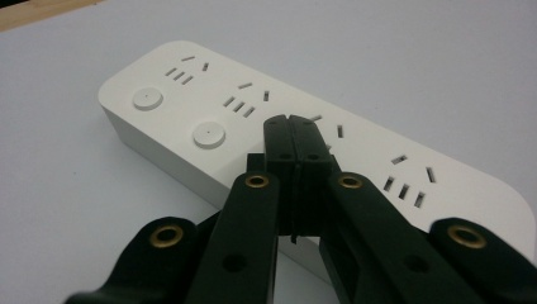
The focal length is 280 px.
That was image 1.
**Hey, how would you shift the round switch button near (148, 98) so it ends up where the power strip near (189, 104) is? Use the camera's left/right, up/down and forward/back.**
2.0 cm to the right, then 0.3 cm down, then 0.0 cm forward

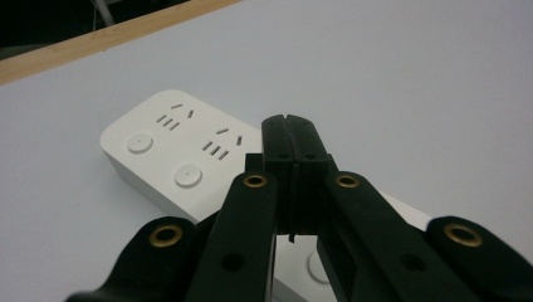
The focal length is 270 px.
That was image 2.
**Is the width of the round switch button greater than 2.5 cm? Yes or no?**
no

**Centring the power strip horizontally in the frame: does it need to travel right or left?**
right

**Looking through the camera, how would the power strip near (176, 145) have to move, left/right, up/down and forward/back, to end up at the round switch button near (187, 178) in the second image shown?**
1.2 cm to the right, then 1.8 cm down, then 1.8 cm back

